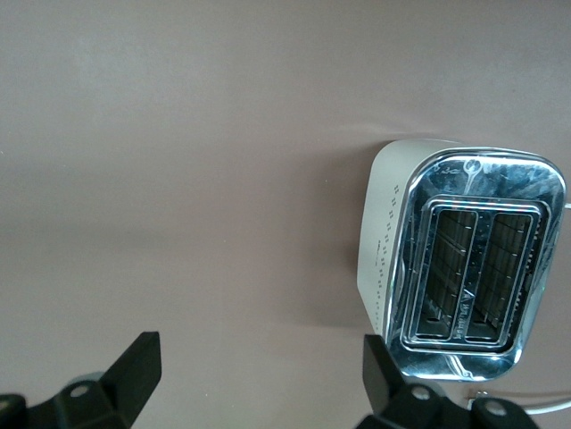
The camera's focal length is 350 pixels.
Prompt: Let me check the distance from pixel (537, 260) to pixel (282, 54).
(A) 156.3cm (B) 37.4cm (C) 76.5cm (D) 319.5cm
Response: (B)

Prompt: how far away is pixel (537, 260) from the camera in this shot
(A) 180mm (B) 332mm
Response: (B)

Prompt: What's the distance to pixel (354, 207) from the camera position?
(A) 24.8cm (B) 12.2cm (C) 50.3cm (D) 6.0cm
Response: (C)

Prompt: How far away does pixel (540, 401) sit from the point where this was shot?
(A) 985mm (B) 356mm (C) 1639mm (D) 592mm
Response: (D)

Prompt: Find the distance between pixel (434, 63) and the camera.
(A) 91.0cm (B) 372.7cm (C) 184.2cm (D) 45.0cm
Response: (D)

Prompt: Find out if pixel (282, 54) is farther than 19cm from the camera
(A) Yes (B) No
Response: (A)

